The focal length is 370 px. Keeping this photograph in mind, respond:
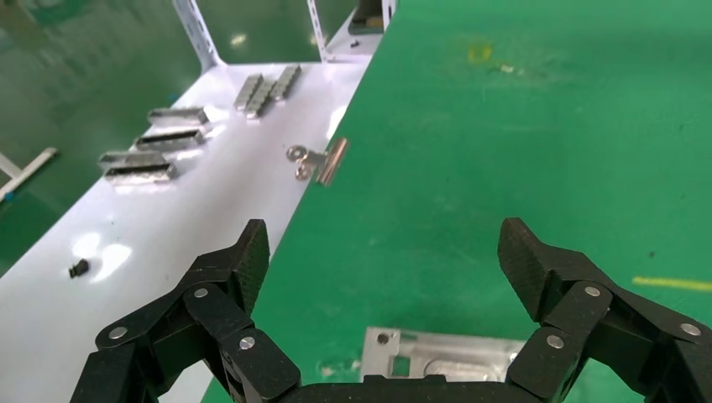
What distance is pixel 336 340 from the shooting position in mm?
289

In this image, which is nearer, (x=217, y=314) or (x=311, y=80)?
(x=217, y=314)

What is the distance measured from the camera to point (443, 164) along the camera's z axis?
39.6 cm

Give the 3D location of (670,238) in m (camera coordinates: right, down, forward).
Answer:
(0.262, 0.027, 0.302)

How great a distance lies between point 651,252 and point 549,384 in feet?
0.987

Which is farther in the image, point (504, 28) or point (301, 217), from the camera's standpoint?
point (504, 28)

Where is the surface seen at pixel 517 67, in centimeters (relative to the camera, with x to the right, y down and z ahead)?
(21.6, -18.6, 48.9)

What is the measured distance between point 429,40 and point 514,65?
0.145 metres

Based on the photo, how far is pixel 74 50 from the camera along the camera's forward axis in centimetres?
221.9

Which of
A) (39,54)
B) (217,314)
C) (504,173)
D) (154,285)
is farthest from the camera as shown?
(39,54)

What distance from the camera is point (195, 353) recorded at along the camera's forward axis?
105 millimetres

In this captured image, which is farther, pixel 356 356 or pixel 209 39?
pixel 209 39

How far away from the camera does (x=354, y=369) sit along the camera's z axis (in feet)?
0.893

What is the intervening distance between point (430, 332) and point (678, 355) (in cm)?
20.4

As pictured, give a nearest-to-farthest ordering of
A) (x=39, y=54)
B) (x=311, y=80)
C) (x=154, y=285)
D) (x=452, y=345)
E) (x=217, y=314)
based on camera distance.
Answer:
(x=217, y=314) < (x=452, y=345) < (x=154, y=285) < (x=311, y=80) < (x=39, y=54)

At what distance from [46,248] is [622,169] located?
773 millimetres

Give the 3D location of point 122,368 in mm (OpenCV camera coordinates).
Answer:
(-53, 37, 82)

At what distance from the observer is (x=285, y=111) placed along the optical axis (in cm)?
71.9

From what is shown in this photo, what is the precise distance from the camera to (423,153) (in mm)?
412

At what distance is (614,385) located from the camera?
24.2 centimetres

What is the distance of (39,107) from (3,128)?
0.214m

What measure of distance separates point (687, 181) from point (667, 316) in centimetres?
33.1

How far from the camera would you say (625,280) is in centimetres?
28.5
